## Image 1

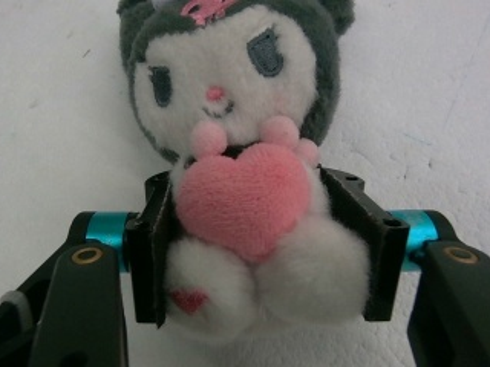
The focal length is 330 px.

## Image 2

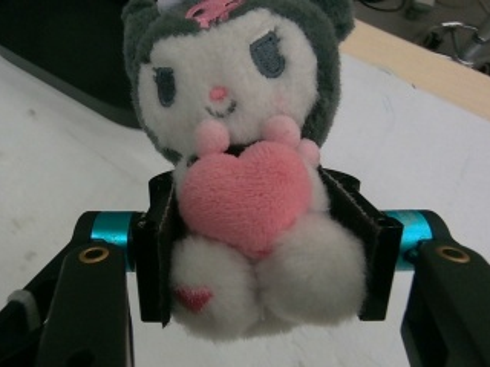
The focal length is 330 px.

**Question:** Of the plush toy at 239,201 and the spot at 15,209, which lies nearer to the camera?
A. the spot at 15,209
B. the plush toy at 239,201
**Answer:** B.

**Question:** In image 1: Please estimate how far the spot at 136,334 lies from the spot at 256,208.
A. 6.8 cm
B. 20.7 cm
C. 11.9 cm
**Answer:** A.

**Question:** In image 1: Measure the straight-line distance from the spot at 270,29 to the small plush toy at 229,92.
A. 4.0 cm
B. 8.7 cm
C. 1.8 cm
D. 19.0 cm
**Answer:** C.

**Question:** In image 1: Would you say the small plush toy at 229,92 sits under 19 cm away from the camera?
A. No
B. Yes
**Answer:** B.

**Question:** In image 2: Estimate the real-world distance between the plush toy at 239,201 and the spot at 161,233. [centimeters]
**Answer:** 1.9 cm

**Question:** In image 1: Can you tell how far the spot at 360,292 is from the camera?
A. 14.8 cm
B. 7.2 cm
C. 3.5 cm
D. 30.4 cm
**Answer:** B.

